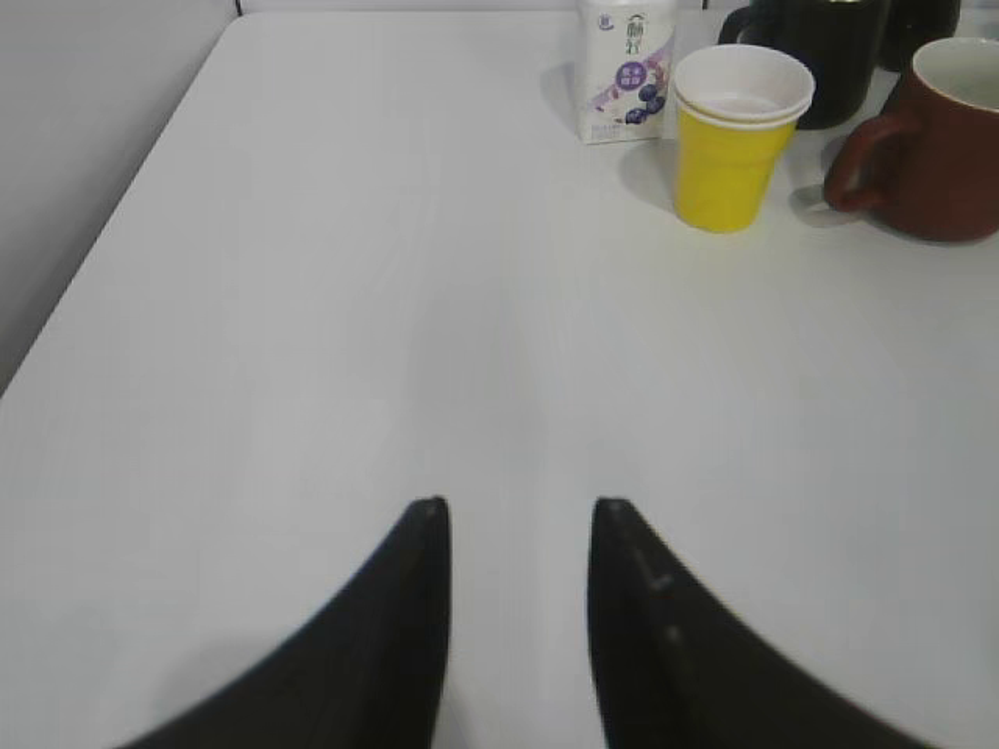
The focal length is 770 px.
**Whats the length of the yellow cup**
Maybe 9.9 centimetres.

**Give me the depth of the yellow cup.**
Roughly 39.3 centimetres from the viewpoint.

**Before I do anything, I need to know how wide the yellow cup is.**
It measures about 5.8 centimetres.

